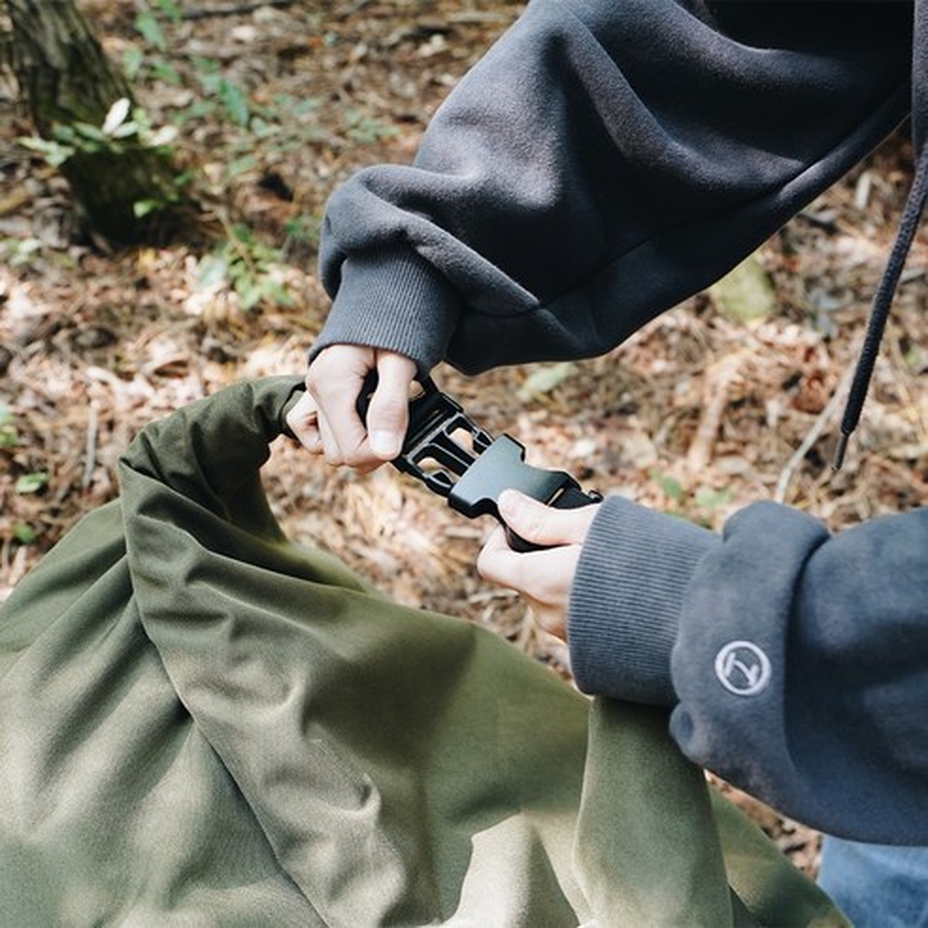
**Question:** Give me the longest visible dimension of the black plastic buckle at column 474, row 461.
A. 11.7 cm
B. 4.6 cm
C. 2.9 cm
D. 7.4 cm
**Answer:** A. 11.7 cm

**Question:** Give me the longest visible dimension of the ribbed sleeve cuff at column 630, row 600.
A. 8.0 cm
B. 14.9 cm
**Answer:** A. 8.0 cm

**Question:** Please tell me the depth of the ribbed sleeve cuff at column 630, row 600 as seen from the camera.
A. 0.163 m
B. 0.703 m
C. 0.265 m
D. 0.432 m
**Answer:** B. 0.703 m

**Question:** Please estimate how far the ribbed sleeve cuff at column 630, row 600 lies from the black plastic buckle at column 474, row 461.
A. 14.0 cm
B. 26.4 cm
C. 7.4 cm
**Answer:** A. 14.0 cm

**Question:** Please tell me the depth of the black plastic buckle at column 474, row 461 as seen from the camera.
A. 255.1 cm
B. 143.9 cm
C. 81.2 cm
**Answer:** C. 81.2 cm

